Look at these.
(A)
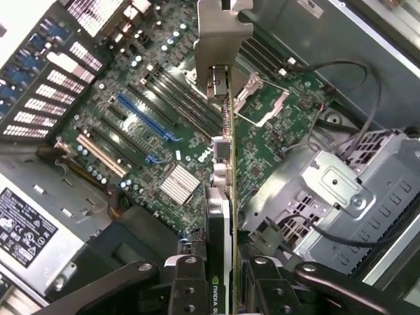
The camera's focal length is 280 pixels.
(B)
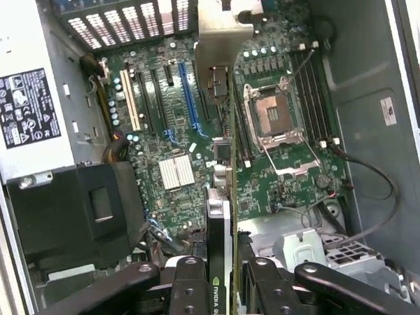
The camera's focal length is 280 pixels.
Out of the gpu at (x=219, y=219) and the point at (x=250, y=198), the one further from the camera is the point at (x=250, y=198).
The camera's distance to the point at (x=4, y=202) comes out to 9.5 inches.
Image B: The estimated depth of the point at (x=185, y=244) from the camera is 15.7 inches.
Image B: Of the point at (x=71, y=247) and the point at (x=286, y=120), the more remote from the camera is the point at (x=286, y=120).
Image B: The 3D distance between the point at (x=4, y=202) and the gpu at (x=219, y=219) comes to 8.6 inches.
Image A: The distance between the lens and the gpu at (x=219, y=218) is 5.3 inches.
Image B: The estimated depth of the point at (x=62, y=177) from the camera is 9.7 inches.
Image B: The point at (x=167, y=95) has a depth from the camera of 15.7 inches.
